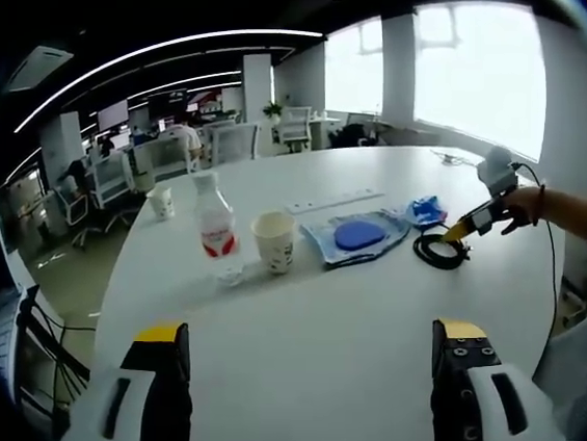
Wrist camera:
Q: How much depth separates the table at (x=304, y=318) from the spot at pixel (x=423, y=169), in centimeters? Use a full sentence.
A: Along the viewing axis, the spot at pixel (x=423, y=169) lies beyond the table at (x=304, y=318) by 57.6 cm.
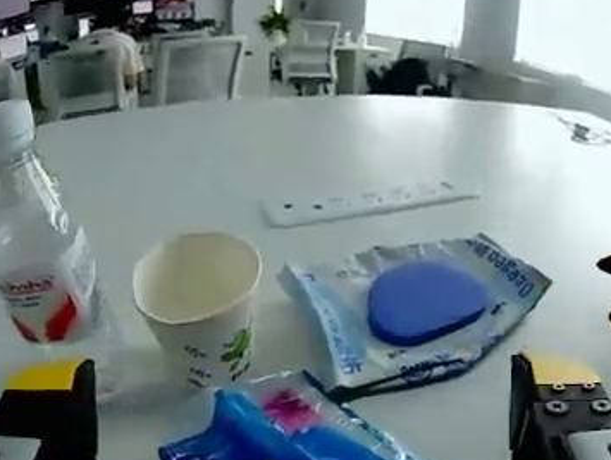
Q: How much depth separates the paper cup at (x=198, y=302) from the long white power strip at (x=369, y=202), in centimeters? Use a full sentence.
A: Along the viewing axis, the long white power strip at (x=369, y=202) lies beyond the paper cup at (x=198, y=302) by 22.1 cm.
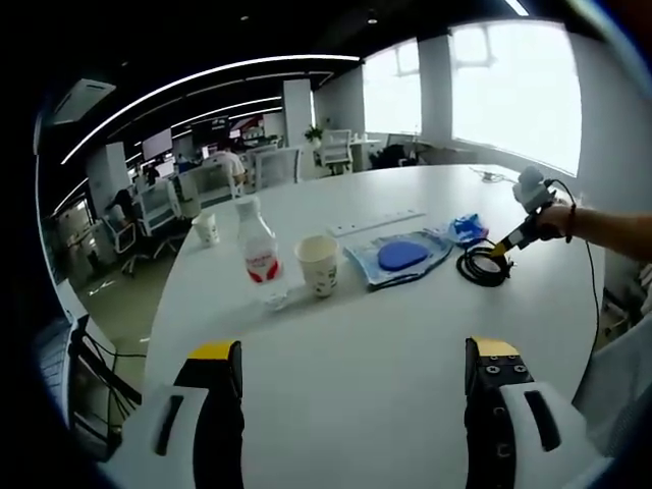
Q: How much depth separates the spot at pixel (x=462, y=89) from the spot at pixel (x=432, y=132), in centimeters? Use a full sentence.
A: Along the viewing axis, the spot at pixel (x=432, y=132) lies beyond the spot at pixel (x=462, y=89) by 77.8 cm.
